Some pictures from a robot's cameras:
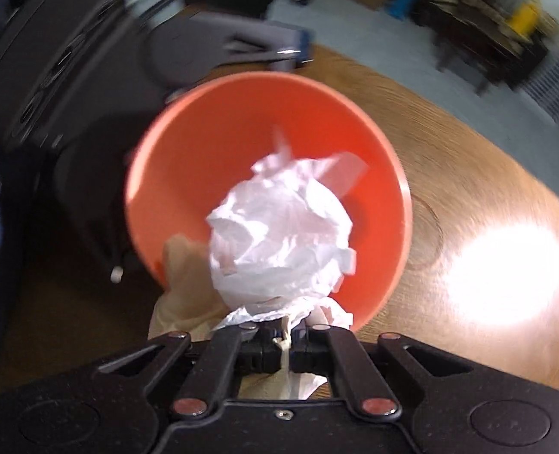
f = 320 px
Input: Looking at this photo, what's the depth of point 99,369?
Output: 64 mm from the camera.
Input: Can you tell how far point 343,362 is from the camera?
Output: 76 mm from the camera.
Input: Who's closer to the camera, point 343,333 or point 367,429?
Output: It looks like point 367,429 is nearer.
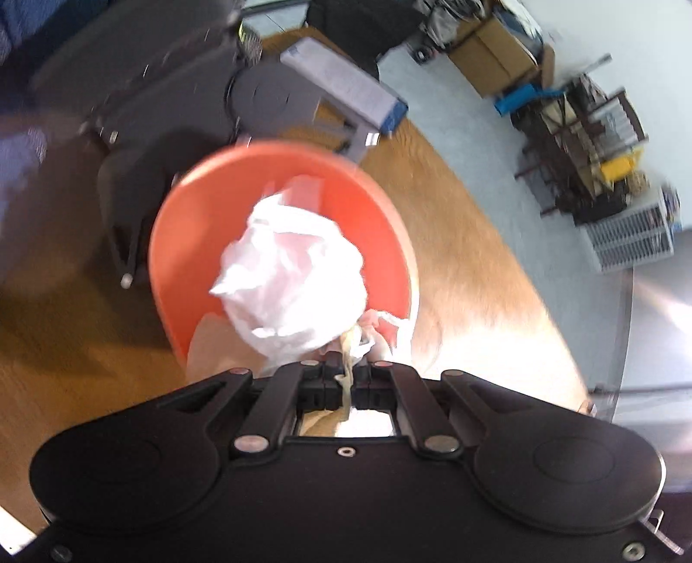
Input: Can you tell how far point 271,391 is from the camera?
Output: 82 mm from the camera.
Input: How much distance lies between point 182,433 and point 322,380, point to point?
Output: That's roughly 50 mm.
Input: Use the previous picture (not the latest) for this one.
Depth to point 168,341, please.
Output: Its depth is about 85 mm.
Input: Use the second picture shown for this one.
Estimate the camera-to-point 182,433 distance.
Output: About 55 mm.
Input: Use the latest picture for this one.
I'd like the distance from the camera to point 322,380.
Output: Roughly 98 mm.
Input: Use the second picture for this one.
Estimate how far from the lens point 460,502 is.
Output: Its depth is about 40 mm.
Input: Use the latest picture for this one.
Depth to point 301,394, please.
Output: About 92 mm from the camera.
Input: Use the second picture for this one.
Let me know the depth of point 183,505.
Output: Somewhere near 36 mm.
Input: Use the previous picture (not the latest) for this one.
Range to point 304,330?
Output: About 103 mm.
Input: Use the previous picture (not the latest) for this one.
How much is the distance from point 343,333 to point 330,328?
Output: My estimate is 6 mm.
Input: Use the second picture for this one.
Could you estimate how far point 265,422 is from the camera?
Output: About 66 mm from the camera.
